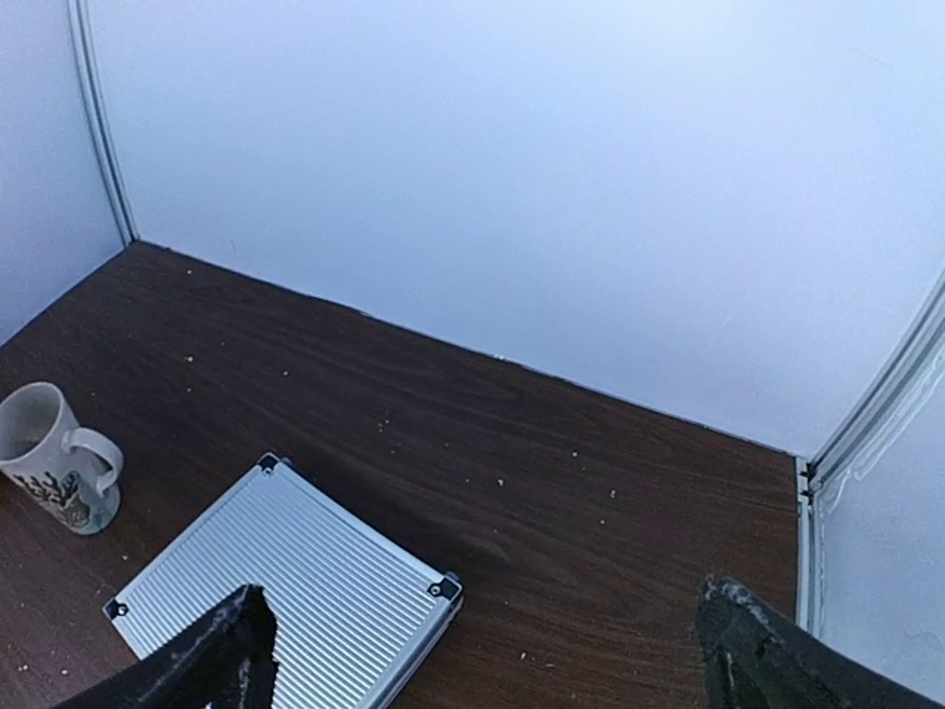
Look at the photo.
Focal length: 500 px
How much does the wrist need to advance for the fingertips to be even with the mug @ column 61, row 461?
186 millimeters.

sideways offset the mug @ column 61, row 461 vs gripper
Best guess: 356 millimeters to the left.

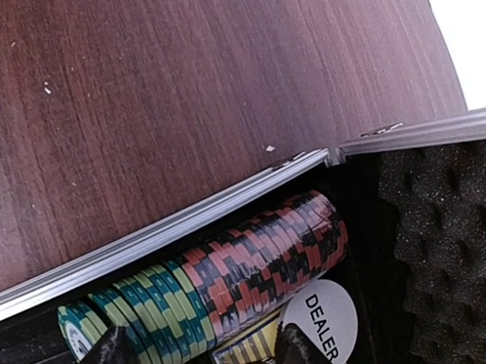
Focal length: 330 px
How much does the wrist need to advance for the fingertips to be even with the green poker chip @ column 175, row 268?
25 millimeters.

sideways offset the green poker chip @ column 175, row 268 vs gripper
Best guess: 10 millimeters to the left.

